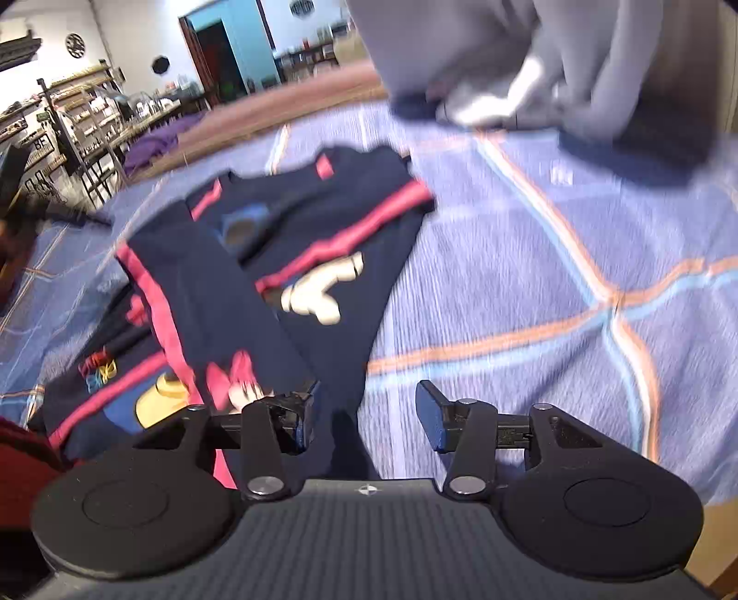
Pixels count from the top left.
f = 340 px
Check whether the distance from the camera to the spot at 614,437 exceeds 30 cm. No.
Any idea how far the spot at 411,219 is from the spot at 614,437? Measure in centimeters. 23.2 cm.
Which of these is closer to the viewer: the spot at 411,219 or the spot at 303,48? The spot at 411,219.
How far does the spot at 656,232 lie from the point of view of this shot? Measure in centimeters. 22.6 cm.
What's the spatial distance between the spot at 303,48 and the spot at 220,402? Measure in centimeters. 485.7 cm.
